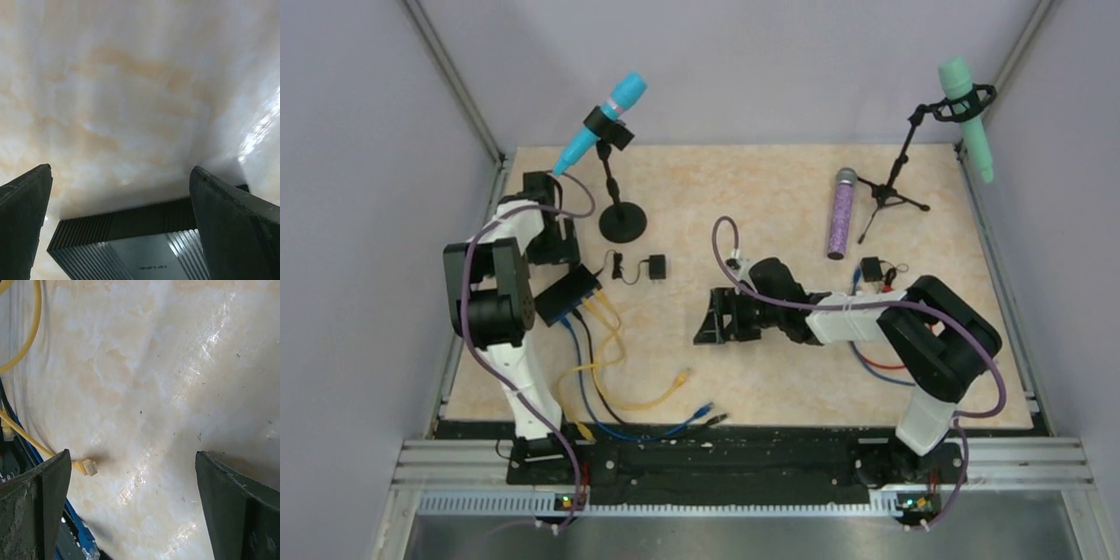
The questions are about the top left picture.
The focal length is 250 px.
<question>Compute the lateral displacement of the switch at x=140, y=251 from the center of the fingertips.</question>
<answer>1.5cm to the right</answer>
